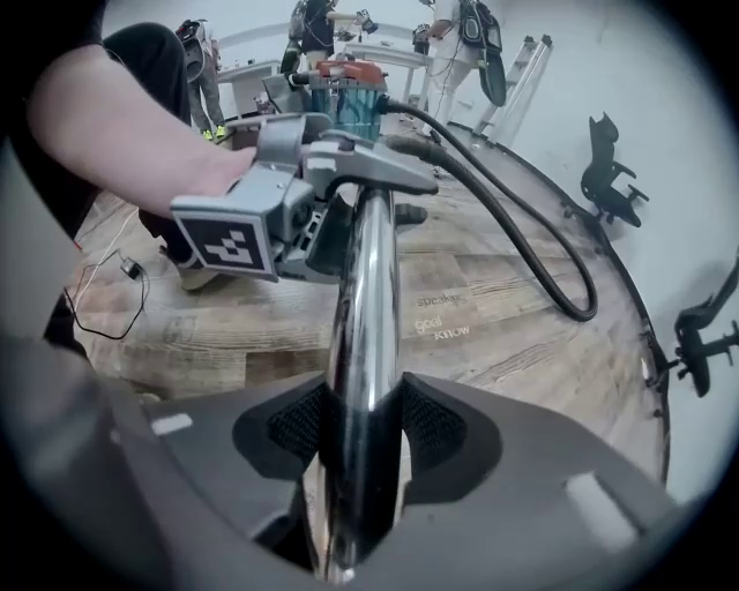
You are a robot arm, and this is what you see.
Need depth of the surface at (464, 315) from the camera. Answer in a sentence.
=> The distance between the lens and the surface at (464, 315) is 0.351 metres.
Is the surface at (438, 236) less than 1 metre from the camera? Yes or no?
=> yes
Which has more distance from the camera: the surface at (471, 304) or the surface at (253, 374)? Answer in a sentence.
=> Comparing how far the surface at (253, 374) and the surface at (471, 304) are from the camera, the farther is the surface at (471, 304).
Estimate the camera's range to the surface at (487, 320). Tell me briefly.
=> The surface at (487, 320) sits 0.350 metres from the camera.
